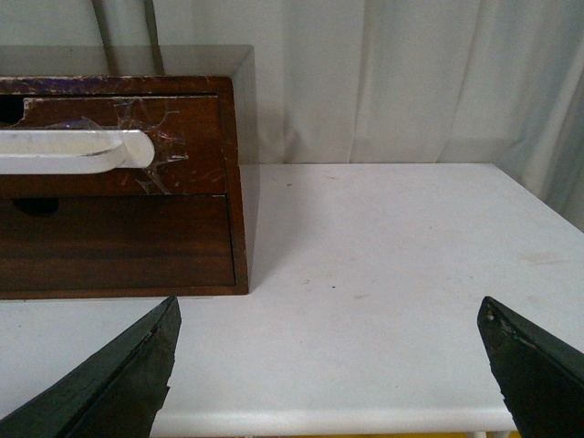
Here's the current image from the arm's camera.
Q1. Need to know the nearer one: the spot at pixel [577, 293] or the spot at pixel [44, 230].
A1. spot at pixel [44, 230]

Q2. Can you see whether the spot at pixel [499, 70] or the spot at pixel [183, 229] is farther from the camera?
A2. spot at pixel [499, 70]

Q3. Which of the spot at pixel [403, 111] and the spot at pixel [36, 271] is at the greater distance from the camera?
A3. spot at pixel [403, 111]

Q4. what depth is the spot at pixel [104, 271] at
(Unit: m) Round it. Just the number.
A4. 0.35

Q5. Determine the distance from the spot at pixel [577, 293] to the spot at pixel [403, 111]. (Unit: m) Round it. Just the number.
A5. 0.37

